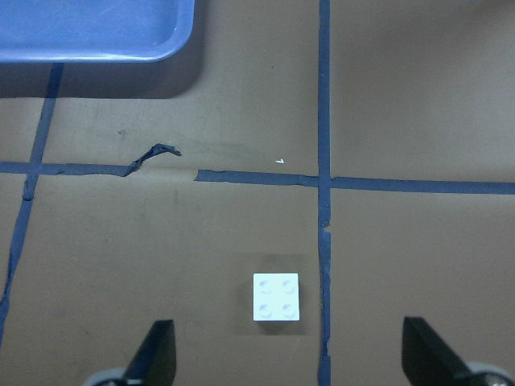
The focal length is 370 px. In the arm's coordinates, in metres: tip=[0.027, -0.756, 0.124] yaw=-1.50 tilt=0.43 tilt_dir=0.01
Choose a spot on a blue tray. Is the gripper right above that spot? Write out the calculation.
Blue tray: pixel (40, 30)
Going straight down, the gripper lands at: (272, 323)
Gap right in the picture ≈ -0.207 m
Gap up in the picture ≈ 0.259 m
Picture right, in the arm's axes = (cos(yaw), sin(yaw)) = (cos(-1.50), sin(-1.50)) = (0.071, -0.997)
Picture up, in the arm's axes = (-sin(yaw), cos(yaw)) = (0.997, 0.071)
Move = gap right * picture right + gap up * picture up = -0.207 * (0.071, -0.997) + 0.259 * (0.997, 0.071) = (0.244, 0.225) m
Goal = tip + move = (0.027, -0.756) + (0.244, 0.225) = (0.271, -0.531) m
Length of the move = sqrt(0.244^2 + 0.225^2) = 0.332 m
Lined up (within 0.02 m)? 0.332 >= 0.02, so no
